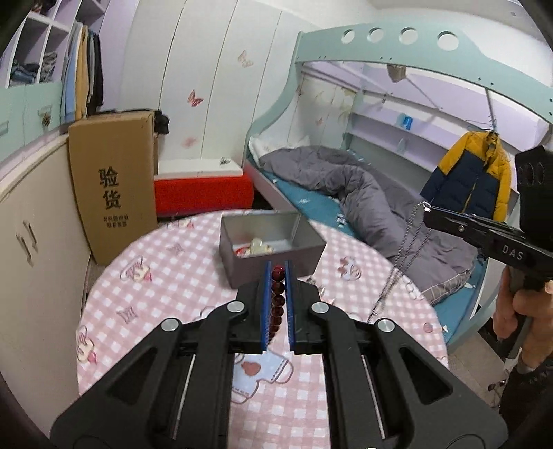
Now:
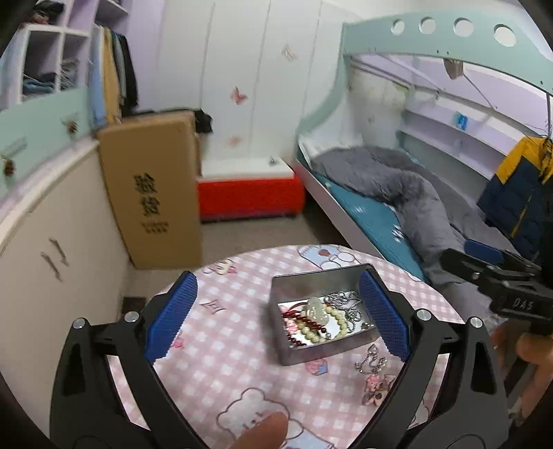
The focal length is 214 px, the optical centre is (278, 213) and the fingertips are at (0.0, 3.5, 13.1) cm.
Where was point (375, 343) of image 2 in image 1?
[311, 276]
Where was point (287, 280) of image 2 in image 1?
[233, 222]
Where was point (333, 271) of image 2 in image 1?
[271, 216]
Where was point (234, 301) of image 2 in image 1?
[192, 245]
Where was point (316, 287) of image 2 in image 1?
[258, 234]
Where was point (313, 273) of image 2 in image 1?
[254, 216]
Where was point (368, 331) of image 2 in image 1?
[305, 256]
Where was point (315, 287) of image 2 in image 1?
[257, 234]
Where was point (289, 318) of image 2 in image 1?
[236, 253]
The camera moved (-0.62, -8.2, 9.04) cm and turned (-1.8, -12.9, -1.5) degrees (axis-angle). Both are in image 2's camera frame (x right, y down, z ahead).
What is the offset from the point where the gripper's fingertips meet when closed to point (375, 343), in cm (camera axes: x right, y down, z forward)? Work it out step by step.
Same point in image 1: (311, 276)
Lens distortion: too large to triangulate
Depth ≈ 23.2 cm
Right of the camera ≈ 13.3 cm
Down from the camera ≈ 18.0 cm
From the fingertips = (right, down, depth) - fingertips = (13.3, 18.0, 23.2) - (0.0, 3.5, 13.1) = (13.3, 14.5, 10.1) cm
If I closed now, would that point be between the fingertips? no
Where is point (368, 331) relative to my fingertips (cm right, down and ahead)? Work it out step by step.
Same point in image 1: (305, 256)
Lens distortion: too large to triangulate
Depth ≈ 19.1 cm
Right of the camera ≈ 9.8 cm
Down from the camera ≈ 12.9 cm
From the fingertips = (right, down, depth) - fingertips = (9.8, 12.9, 19.1) - (0.0, 3.5, 13.1) = (9.8, 9.4, 6.0) cm
If I closed now, would that point be between the fingertips? no
